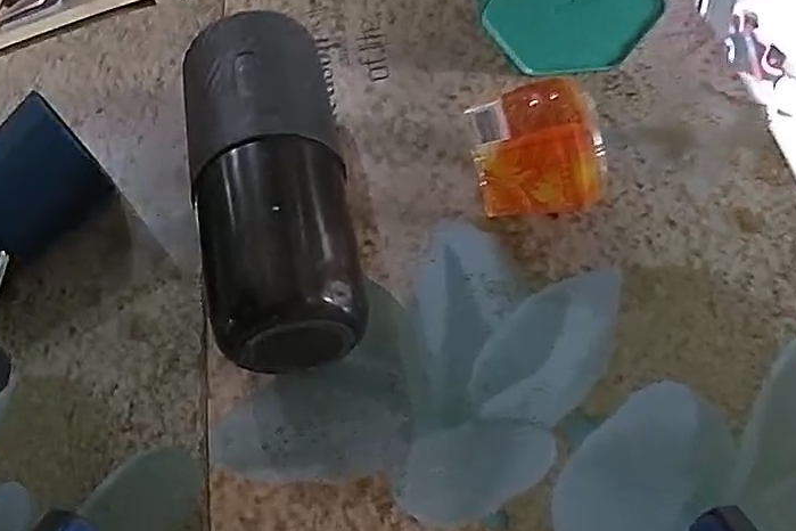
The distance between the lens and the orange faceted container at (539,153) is 298 millimeters.
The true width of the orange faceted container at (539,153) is 58 millimeters.
